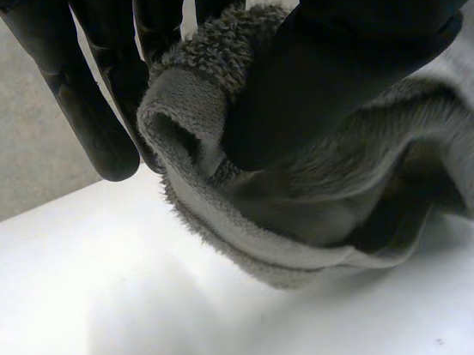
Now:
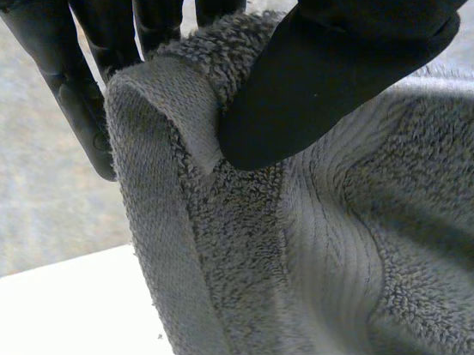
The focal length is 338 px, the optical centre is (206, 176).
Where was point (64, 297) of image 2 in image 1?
[30, 241]
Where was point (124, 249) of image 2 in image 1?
[83, 191]
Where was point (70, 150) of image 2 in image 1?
[6, 99]
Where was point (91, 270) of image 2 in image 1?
[53, 215]
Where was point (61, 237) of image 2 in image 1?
[16, 190]
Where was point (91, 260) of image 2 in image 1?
[51, 206]
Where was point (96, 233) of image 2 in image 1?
[52, 180]
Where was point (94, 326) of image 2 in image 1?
[62, 259]
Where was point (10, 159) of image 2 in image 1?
out of view
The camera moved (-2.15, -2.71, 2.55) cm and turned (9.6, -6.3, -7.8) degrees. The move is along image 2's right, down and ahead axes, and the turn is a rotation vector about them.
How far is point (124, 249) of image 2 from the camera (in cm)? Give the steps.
In image 1: (83, 191)
Lens distortion: small
Corrected for the turn = (83, 191) rotated by (-9.6, 6.3, 7.8) degrees = (117, 233)
Shift in y = 233 - 249 = -16 px
Pixels from centre = 233 - 176 = 57 px
Depth = (focal length * move down - pixels from centre * move ahead) / shift = (338 * (-2.71) - 57 * 2.55) / (-16) = (-915.98 - 145.35) / (-16) = -1061.33 / (-16) = 66.3 cm
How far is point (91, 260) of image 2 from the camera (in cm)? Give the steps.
In image 1: (51, 206)
Lens distortion: small
Corrected for the turn = (51, 206) rotated by (-9.6, 6.3, 7.8) degrees = (85, 243)
Shift in y = 243 - 260 = -17 px
Pixels from centre = 243 - 176 = 67 px
Depth = (focal length * move down - pixels from centre * move ahead) / shift = (338 * (-2.71) - 67 * 2.55) / (-17) = (-915.98 - 170.85) / (-17) = -1086.83 / (-17) = 63.9 cm
